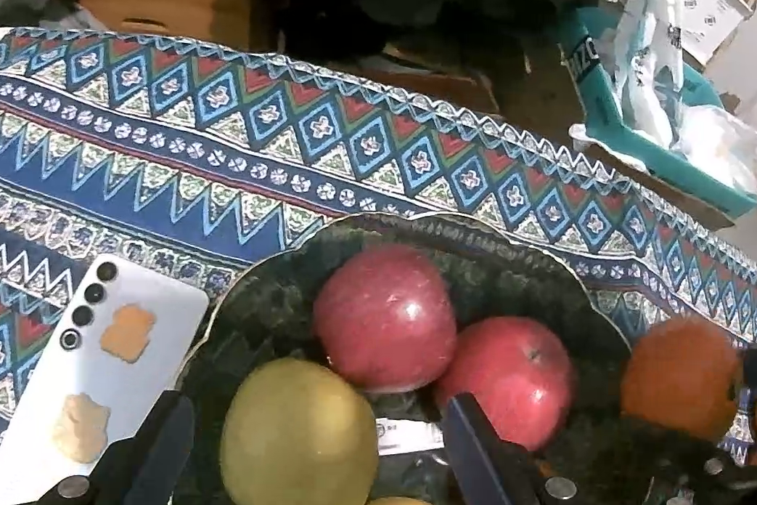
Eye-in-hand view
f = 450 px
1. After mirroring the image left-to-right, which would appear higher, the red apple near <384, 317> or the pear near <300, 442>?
The red apple.
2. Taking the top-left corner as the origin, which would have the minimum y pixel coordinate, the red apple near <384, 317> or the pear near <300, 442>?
The red apple.
